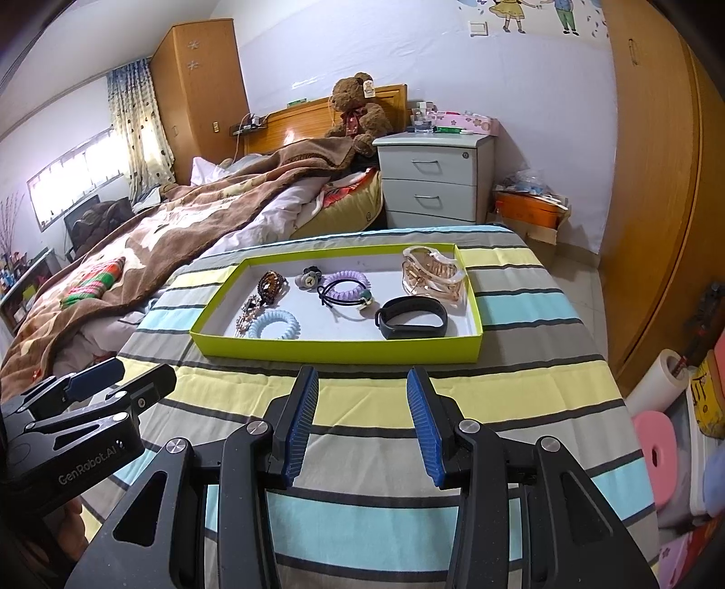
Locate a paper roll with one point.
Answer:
(657,381)

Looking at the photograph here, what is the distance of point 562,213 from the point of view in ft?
2.908

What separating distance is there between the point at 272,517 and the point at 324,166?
43.77 inches

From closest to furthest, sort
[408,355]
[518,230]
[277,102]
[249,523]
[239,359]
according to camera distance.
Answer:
[249,523] < [408,355] < [239,359] < [518,230] < [277,102]

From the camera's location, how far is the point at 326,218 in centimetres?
92.6

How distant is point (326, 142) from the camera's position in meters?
1.097

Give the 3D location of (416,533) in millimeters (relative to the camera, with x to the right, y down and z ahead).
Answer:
(34, 137, 123)

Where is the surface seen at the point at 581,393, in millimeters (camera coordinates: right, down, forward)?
(181, 73, 166)

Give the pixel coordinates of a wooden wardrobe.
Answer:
[657,204]

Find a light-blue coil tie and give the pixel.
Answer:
(277, 324)

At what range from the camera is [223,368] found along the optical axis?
0.250 meters

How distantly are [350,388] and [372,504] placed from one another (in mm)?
95

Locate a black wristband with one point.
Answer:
(413, 320)

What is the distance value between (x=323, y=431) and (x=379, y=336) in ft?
0.332

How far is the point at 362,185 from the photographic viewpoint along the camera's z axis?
40.90 inches

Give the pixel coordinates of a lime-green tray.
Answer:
(335, 351)

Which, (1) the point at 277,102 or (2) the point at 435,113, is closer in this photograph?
(2) the point at 435,113

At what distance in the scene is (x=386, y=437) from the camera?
180mm

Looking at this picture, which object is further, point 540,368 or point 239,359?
point 239,359

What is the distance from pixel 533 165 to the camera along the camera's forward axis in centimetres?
100.8

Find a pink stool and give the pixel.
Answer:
(653, 444)

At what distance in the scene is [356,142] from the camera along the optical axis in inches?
40.28

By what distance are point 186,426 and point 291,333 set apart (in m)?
0.138
